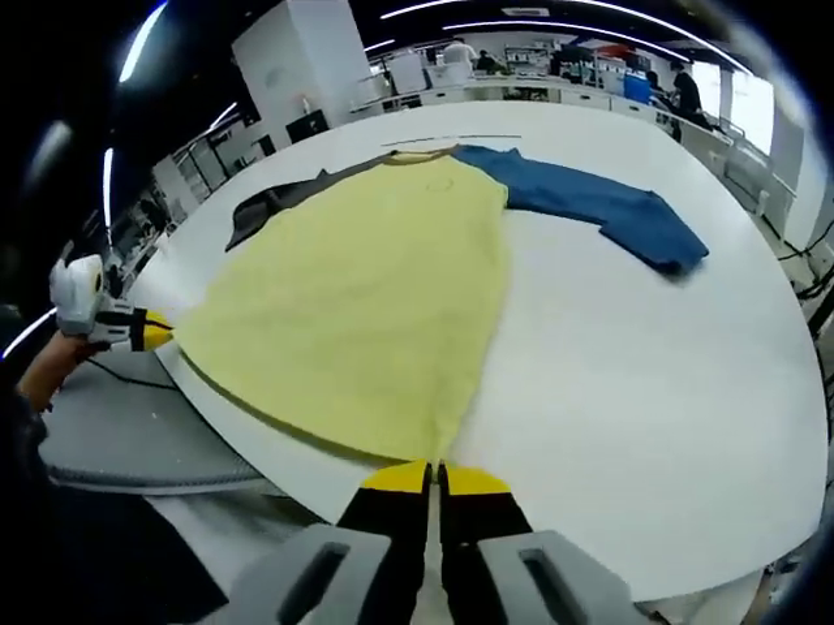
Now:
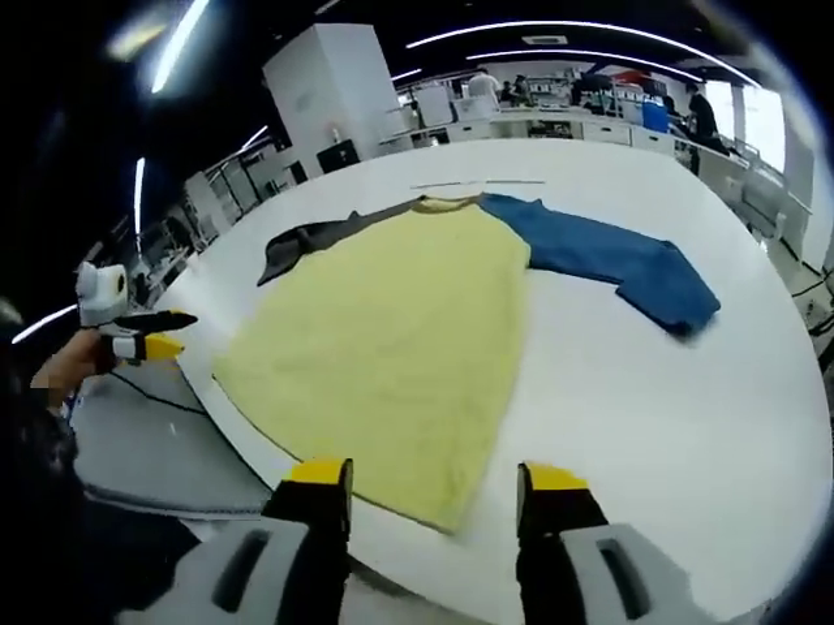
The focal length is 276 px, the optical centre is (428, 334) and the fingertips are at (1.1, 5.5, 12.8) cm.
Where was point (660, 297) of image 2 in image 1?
[647, 238]
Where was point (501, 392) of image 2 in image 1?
[484, 327]
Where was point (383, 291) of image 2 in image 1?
[354, 237]
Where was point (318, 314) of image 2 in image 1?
[286, 267]
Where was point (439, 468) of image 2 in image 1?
[418, 409]
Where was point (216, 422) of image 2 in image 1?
[187, 395]
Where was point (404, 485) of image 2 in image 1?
[379, 430]
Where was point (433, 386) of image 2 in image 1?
[407, 324]
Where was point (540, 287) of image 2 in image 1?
[519, 225]
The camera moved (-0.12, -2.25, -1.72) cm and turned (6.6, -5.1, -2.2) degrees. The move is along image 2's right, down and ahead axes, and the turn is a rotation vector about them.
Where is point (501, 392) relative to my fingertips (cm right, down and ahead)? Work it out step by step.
Same point in image 1: (484, 327)
Lens distortion: too large to triangulate
Estimated depth ≈ 17.3 cm
Right of the camera ≈ 4.7 cm
Down from the camera ≈ 3.8 cm
From the fingertips = (right, down, depth) − fingertips = (4.7, 3.8, 17.3) − (1.1, 5.5, 12.8) = (3.6, -1.7, 4.5) cm
Between the fingers? no
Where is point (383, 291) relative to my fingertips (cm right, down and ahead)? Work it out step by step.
Same point in image 1: (354, 237)
Lens distortion: too large to triangulate
Estimated depth ≈ 28.7 cm
Right of the camera ≈ -4.8 cm
Down from the camera ≈ -4.6 cm
From the fingertips = (right, down, depth) − fingertips = (-4.8, -4.6, 28.7) − (1.1, 5.5, 12.8) = (-5.9, -10.1, 15.9) cm
Between the fingers? no
